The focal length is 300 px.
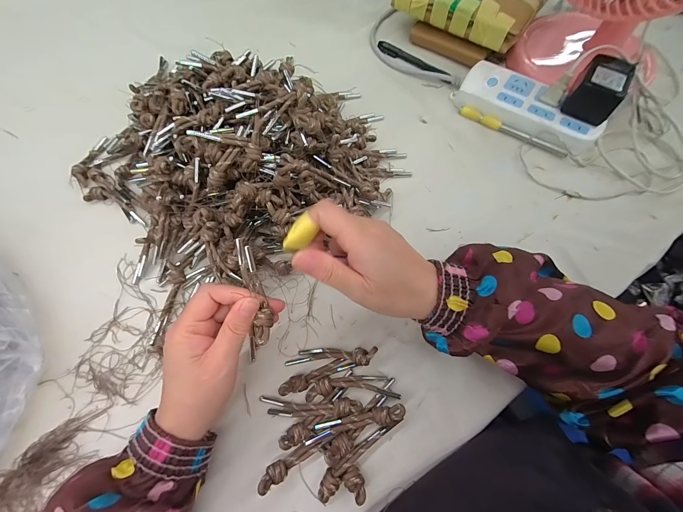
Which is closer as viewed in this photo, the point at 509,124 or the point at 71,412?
the point at 71,412

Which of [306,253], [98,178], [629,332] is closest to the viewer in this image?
[306,253]

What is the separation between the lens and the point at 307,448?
0.267 m

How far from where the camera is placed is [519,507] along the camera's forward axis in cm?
19.4

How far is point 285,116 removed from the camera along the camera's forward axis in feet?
1.105

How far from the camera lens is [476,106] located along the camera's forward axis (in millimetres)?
422

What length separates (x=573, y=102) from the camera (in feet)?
1.233

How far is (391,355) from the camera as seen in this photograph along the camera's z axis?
1.001 feet

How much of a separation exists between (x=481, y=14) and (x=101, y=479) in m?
0.627

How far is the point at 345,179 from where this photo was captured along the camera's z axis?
34.9 cm

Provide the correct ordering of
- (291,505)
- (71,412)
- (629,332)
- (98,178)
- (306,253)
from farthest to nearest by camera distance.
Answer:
(98,178)
(71,412)
(291,505)
(629,332)
(306,253)

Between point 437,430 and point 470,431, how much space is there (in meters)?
0.028

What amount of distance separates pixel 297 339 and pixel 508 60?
516 millimetres

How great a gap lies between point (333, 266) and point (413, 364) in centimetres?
15.4

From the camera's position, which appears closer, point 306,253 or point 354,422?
point 306,253

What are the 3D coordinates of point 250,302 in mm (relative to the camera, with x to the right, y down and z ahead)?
(-69, 35, 230)

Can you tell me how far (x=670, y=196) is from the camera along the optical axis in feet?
1.167

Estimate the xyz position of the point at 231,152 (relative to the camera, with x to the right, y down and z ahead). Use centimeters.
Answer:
(-11.2, -10.6, 31.0)

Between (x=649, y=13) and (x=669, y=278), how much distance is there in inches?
32.23

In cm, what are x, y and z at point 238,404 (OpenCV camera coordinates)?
(-9.9, 14.2, 29.0)

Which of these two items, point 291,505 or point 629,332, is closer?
point 629,332

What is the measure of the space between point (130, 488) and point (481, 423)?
0.273 m

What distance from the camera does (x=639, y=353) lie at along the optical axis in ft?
0.745
